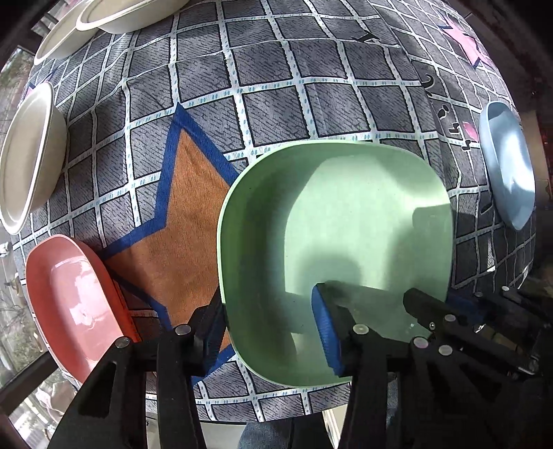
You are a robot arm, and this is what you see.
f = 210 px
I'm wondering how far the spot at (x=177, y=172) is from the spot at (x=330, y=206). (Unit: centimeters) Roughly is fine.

8

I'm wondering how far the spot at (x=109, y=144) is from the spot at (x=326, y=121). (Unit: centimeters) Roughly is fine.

13

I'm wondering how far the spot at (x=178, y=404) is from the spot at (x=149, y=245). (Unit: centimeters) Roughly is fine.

9

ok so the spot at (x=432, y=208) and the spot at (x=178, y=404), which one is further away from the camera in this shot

spot at (x=432, y=208)

